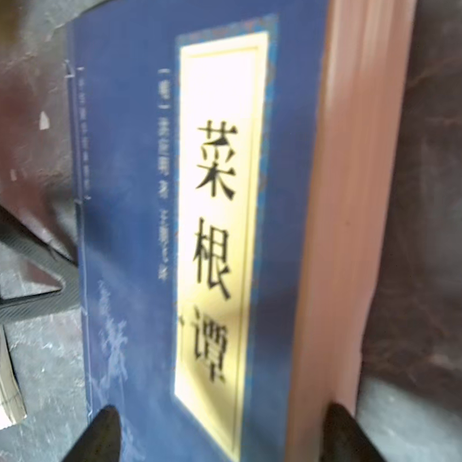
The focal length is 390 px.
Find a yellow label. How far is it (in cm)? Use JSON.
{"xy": [223, 67], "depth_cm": 8.4}
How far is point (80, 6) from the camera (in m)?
0.160
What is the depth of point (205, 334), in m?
0.100
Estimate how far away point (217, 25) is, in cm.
8.5
